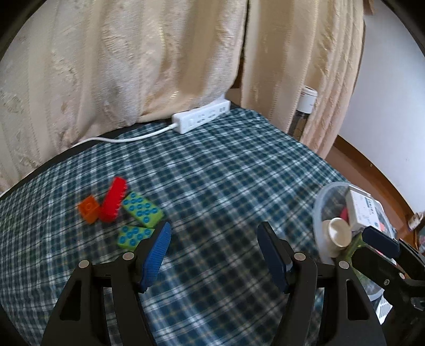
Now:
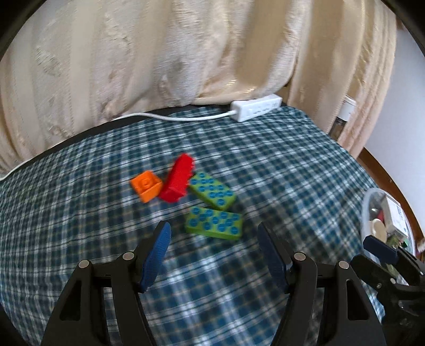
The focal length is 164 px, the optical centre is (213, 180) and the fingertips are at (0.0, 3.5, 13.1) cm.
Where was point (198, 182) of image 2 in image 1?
[129, 202]
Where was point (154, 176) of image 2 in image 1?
[94, 201]
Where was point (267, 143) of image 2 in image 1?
[206, 152]
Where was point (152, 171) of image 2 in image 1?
[96, 195]
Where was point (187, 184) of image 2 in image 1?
[121, 205]
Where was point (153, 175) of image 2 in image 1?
[93, 200]
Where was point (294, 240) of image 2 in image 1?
[223, 252]
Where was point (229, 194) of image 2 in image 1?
[154, 211]
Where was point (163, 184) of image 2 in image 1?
[101, 207]
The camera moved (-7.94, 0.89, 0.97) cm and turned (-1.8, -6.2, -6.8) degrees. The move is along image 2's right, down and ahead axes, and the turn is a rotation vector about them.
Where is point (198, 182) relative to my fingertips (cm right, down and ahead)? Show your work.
Match in image 1: (129, 202)
Lens distortion: too large to triangulate
Depth by eye ≈ 21.4 cm
Right of the camera = (x - centre x) × depth / focal length = (198 - 213) × 21.4 / 164 = -2.0 cm
Down from the camera = (y - centre y) × depth / focal length = (182 - 180) × 21.4 / 164 = 0.3 cm
Offset = (right, down, depth) - fingertips = (-2.0, 0.3, 21.4) - (0.0, 3.5, 13.1) = (-2.0, -3.2, 8.3) cm
Between the fingers? no
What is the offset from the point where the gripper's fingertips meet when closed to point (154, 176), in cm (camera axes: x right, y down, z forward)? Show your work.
Match in image 1: (94, 201)
Lens distortion: too large to triangulate
Depth by eye ≈ 20.6 cm
Right of the camera ≈ -7.8 cm
Down from the camera ≈ -0.4 cm
Offset = (right, down, depth) - fingertips = (-7.8, -0.4, 20.6) - (0.0, 3.5, 13.1) = (-7.8, -3.9, 7.5) cm
Between the fingers? no
